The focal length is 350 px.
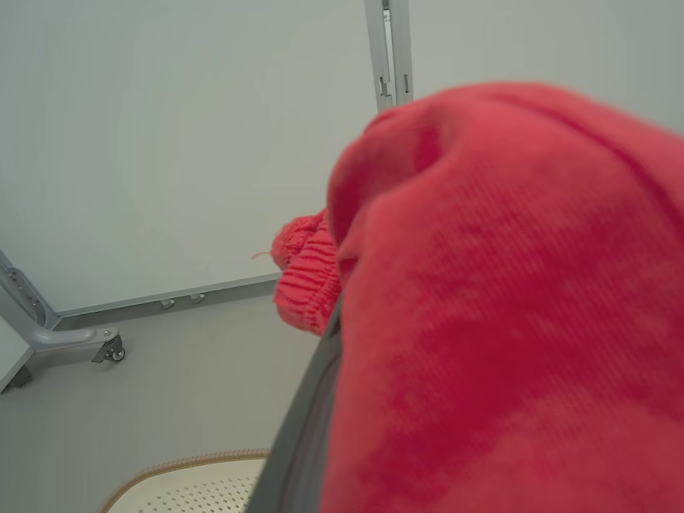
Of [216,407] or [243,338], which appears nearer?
[216,407]

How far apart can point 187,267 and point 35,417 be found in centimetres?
45.9

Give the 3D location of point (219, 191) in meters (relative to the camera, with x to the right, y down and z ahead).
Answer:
(-0.281, -0.150, 0.813)

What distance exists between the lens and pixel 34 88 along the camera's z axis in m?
0.68

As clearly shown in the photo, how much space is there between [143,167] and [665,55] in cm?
115.9

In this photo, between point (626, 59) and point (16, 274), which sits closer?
point (626, 59)

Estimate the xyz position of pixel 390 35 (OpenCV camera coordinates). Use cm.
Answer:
(9.4, -43.2, 66.7)

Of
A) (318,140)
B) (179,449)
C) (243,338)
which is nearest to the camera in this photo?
(179,449)

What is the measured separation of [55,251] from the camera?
0.87 meters

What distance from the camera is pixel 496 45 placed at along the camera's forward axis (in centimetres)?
67.2

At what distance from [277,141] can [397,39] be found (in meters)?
0.32

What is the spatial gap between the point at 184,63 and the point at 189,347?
63.4 centimetres

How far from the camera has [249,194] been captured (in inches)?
32.39

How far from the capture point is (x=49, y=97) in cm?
68.9

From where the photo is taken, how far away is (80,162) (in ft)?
2.49

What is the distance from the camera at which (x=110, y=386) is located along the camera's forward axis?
32.28 inches

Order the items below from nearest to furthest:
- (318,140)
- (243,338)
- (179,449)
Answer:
(179,449) → (318,140) → (243,338)

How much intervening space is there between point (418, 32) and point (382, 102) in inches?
5.72

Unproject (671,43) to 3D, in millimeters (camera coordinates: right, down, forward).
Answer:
(703, -457, 670)

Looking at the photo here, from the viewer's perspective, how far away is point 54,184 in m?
0.78

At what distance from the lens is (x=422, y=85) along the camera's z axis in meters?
0.71

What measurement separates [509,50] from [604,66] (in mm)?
222

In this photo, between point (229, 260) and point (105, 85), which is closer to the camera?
point (105, 85)
